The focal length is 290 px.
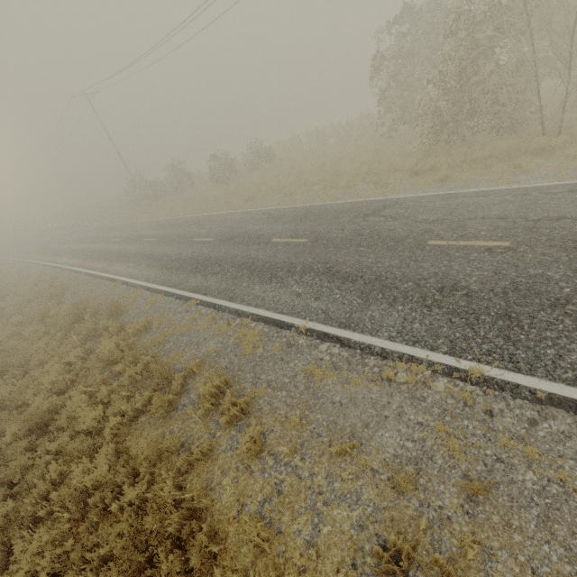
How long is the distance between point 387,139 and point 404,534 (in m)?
20.7

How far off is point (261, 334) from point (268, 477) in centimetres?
343

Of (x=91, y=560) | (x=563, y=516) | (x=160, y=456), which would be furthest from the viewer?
(x=160, y=456)

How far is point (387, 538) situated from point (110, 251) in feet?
71.4

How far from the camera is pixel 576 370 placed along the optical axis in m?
4.09

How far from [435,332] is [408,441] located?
2093mm

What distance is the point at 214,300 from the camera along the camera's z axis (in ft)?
30.7

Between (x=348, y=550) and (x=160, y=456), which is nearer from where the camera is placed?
(x=348, y=550)

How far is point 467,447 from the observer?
12.9ft

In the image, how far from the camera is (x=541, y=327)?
4746 millimetres

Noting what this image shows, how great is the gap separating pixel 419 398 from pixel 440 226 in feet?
17.9

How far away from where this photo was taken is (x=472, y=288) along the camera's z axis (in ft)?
19.4

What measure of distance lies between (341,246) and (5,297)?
22436 millimetres

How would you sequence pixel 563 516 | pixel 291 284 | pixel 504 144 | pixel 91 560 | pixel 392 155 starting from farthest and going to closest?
pixel 392 155 → pixel 504 144 → pixel 291 284 → pixel 91 560 → pixel 563 516

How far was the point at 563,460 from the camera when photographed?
3502 mm

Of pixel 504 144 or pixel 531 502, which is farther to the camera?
pixel 504 144

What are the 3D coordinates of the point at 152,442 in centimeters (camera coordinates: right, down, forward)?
(-278, 314, 590)

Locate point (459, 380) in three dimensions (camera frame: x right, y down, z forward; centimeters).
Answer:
(277, 150, 468)

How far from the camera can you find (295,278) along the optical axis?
863 centimetres

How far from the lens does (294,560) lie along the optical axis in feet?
11.7

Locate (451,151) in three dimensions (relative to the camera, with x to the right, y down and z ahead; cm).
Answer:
(742, -627, 1315)

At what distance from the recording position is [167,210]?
26.8m

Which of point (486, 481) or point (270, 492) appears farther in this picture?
point (270, 492)
